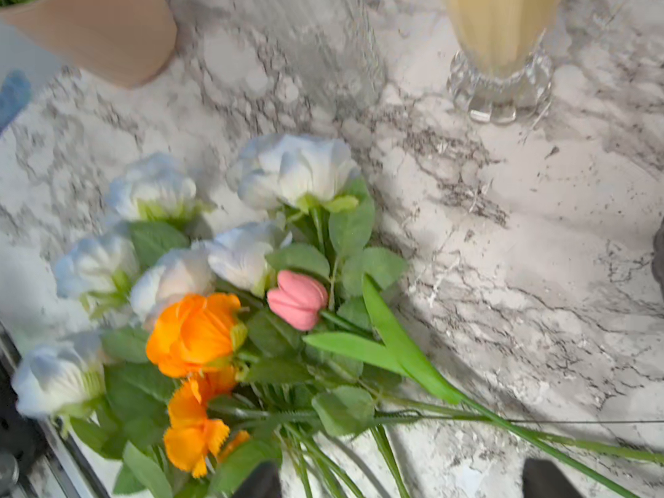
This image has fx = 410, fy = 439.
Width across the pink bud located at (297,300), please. Approximately 3.5 cm.
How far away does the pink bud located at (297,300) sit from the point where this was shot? Approximately 28.8 cm.
